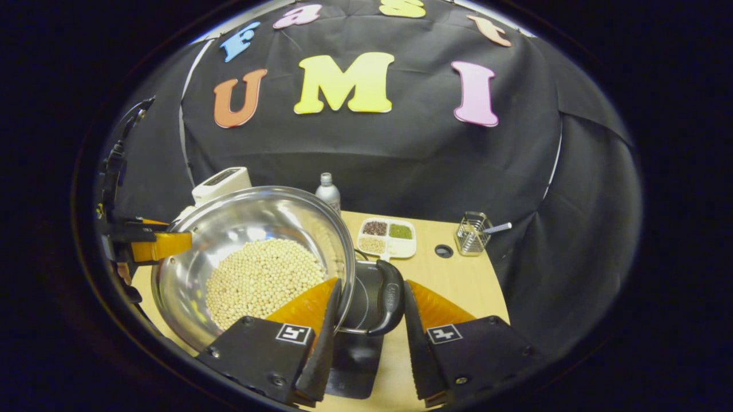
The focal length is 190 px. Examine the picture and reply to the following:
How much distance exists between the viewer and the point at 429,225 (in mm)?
560

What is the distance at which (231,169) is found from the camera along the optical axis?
0.583 m

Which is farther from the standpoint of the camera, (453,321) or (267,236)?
(267,236)

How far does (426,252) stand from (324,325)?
42.2 cm

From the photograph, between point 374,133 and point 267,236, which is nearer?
point 267,236

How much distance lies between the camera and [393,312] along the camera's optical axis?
0.109 m

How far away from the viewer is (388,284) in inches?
5.29

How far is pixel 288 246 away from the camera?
0.248 m

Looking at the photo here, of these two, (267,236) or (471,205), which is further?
(471,205)

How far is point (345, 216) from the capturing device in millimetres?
604

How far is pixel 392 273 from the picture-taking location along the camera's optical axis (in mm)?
145

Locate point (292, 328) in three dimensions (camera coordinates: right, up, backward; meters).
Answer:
(-0.035, -0.062, -0.063)

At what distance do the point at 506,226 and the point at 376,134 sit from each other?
1.684ft

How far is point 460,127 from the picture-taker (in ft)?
1.677

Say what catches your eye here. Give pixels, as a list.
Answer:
- induction cooktop (357, 360)

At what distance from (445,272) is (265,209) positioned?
1.346ft

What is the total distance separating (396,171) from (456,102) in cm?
36.9

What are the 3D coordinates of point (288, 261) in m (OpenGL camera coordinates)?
(-0.109, -0.080, -0.227)
